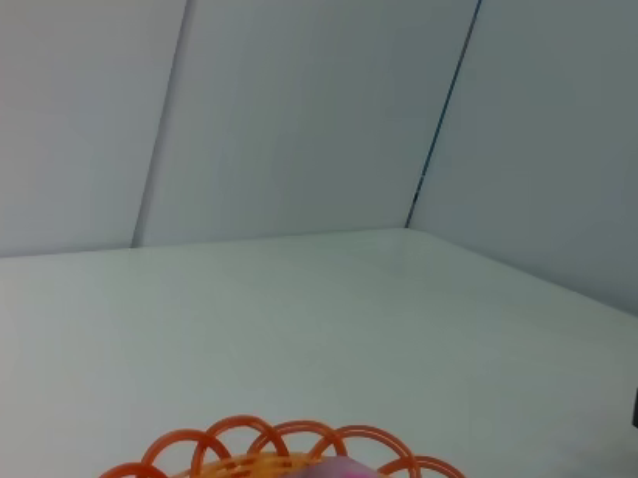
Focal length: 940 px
point column 196, row 297 vs point column 405, row 159 closest: point column 196, row 297
nearest pick (point column 283, row 56, point column 603, row 255): point column 283, row 56
point column 542, row 101 observed depth (metres): 0.832
point column 505, row 399 depth (metres): 0.538
